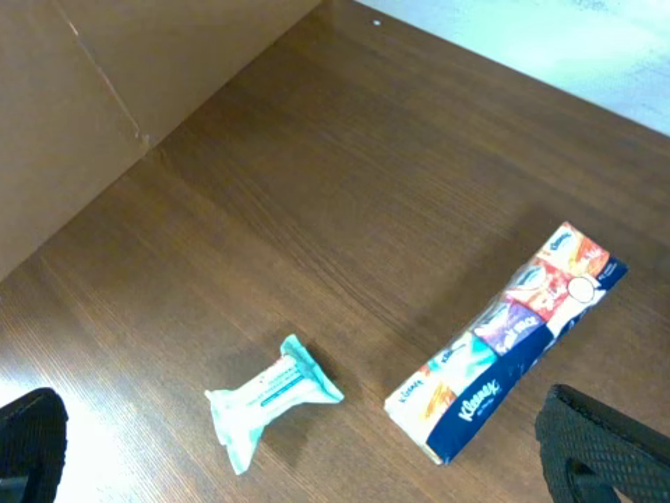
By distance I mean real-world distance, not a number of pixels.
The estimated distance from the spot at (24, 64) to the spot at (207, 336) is 13.6 inches.
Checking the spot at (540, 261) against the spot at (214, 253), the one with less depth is the spot at (540, 261).
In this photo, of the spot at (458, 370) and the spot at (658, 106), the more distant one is the spot at (658, 106).
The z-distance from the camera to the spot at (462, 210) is 22.0 inches.
